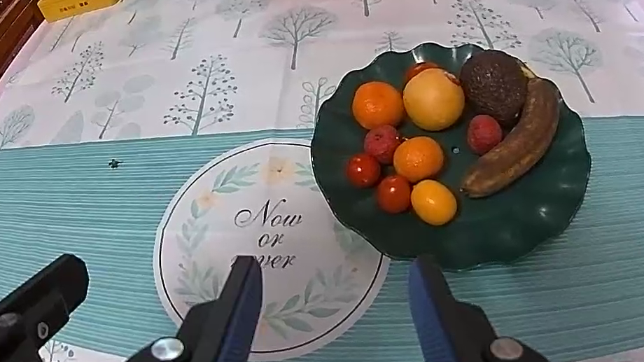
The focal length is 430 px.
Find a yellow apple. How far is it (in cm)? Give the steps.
Pixel: (434, 97)
Endpoints: (415, 75), (451, 125)
Size in pixels = sqrt((451 - 415)^2 + (125 - 75)^2) = 62 px
Physical size ≈ 5.3 cm
Distance from the camera = focal length * physical size / size in pixels = 430 * 5.3 / 62 = 36.8 cm
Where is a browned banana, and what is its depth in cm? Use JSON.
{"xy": [515, 143], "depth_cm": 32.5}
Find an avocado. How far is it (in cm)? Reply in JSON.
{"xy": [493, 86], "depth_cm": 34.4}
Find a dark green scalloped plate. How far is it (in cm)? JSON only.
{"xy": [508, 234], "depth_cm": 29.3}
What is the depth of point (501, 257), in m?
0.279
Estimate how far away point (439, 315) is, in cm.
9.0
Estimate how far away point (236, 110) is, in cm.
44.0
